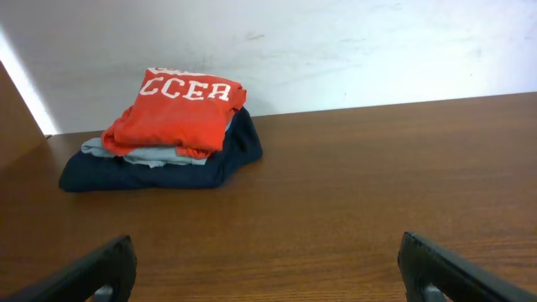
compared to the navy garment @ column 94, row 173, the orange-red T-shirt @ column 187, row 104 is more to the right in this shot.
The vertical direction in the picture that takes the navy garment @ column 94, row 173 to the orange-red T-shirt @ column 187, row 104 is up.
